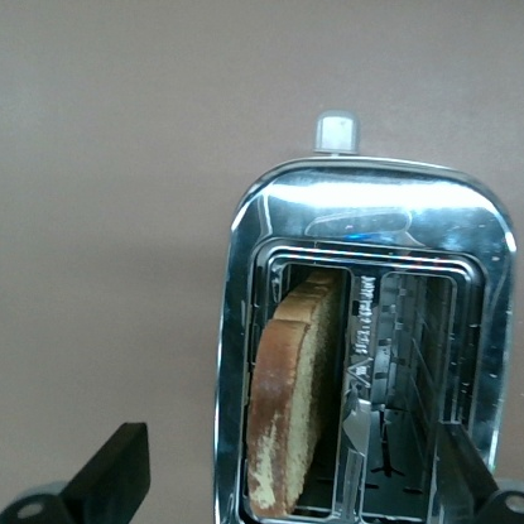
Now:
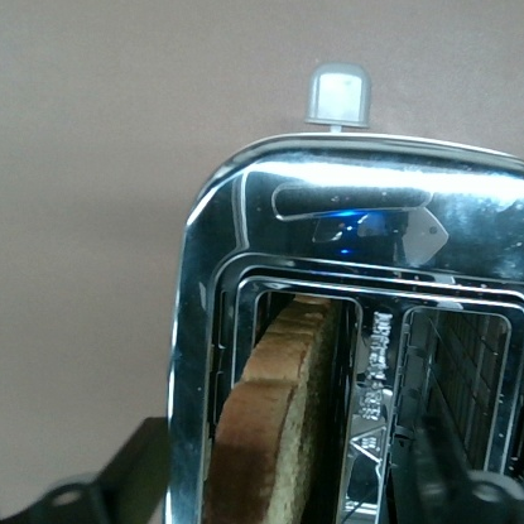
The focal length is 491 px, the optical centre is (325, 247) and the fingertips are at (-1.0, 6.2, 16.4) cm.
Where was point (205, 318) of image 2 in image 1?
[246, 284]
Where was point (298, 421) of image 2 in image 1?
[311, 347]
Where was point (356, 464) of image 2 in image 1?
[352, 386]
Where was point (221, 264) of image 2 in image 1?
[256, 245]
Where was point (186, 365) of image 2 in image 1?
[232, 318]
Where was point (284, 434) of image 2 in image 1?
[302, 350]
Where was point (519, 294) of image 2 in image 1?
[461, 263]
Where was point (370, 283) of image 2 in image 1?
[358, 257]
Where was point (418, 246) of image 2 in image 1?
[390, 230]
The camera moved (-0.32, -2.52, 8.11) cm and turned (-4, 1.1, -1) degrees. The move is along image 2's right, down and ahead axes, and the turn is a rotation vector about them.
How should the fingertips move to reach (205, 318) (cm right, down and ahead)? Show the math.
Same point in image 1: (246, 284)
Lens distortion: small
With the camera's turn undone = (246, 284) rotated by (4, -1.1, 1) degrees = (236, 248)
Parallax in y = 248 − 318 = -70 px
Pixels from centre = 248 − 247 = 1 px
Depth = (focal length × move down − pixels from centre × move ahead) / parallax = (491 × (-2.52) − 1 × 8.11) / (-70) = (-1237.32 − 8.11) / (-70) = -1245.43 / (-70) = 17.8 cm
Right of the camera = (x − centre x) × depth / focal length = (205 − 325) × 17.8 / 491 = -4.4 cm
Down from the camera = (y − centre y) × depth / focal length = (318 − 247) × 17.8 / 491 = 2.6 cm
Offset = (right, down, depth) − fingertips = (-4.4, 2.6, 17.8) − (-1.0, 6.2, 16.4) = (-3.4, -3.6, 1.4) cm
Would the fingertips close on that exact spot? no
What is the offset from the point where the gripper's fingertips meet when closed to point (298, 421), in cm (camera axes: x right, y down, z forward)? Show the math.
Same point in image 1: (311, 347)
Lens distortion: small
With the camera's turn undone = (311, 347) rotated by (4, -1.1, 1) degrees = (300, 311)
Parallax in y = 311 − 421 = -110 px
Pixels from centre = 311 − 247 = 64 px
Depth = (focal length × move down − pixels from centre × move ahead) / parallax = (491 × (-2.52) − 64 × 8.11) / (-110) = (-1237.32 − 519.04) / (-110) = -1756.36 / (-110) = 16.0 cm
Right of the camera = (x − centre x) × depth / focal length = (298 − 325) × 16.0 / 491 = -0.9 cm
Down from the camera = (y − centre y) × depth / focal length = (421 − 247) × 16.0 / 491 = 5.7 cm
Offset = (right, down, depth) − fingertips = (-0.9, 5.7, 16.0) − (-1.0, 6.2, 16.4) = (0.1, -0.5, -0.4) cm
Would the fingertips close on that exact spot? yes
